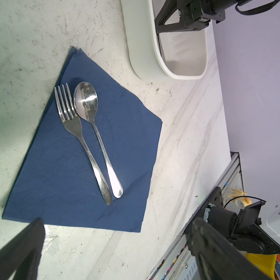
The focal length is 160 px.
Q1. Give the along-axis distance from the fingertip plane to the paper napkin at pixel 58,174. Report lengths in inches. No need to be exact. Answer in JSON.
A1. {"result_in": 4}

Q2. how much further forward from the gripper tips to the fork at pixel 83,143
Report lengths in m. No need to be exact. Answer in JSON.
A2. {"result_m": 0.12}

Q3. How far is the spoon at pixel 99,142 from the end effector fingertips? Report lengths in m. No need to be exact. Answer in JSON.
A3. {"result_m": 0.14}

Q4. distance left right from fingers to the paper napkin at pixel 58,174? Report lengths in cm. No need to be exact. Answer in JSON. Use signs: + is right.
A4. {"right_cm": -7}

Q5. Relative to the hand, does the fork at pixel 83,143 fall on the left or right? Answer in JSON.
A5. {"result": "left"}

